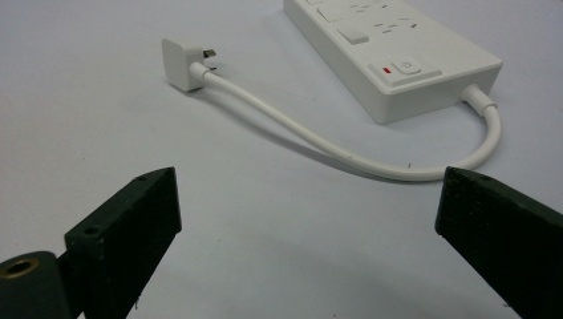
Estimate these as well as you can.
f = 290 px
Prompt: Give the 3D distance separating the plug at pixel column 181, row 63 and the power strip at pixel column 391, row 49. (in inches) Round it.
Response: about 6 in

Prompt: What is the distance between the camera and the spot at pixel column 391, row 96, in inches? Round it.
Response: about 7 in

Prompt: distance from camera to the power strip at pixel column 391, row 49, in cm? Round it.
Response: about 20 cm

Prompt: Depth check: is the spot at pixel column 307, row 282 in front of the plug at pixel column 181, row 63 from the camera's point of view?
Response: yes

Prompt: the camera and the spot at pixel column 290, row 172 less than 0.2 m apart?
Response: yes

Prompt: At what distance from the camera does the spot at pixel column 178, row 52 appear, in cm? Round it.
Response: about 21 cm

